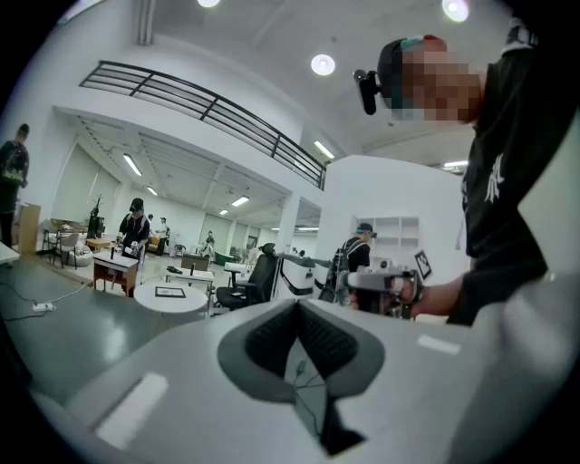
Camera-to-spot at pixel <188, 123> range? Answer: 1.50 meters
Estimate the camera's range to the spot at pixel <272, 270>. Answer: 1.73 meters
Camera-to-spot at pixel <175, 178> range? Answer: 3.39 meters
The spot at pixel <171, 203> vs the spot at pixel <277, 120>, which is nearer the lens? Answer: the spot at pixel <277, 120>
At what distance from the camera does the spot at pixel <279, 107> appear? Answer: 2.96 meters
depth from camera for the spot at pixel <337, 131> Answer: 4.06 meters
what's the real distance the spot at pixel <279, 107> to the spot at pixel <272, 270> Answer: 4.07 meters
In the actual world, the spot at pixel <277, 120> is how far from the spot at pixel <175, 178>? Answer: 3.59 meters
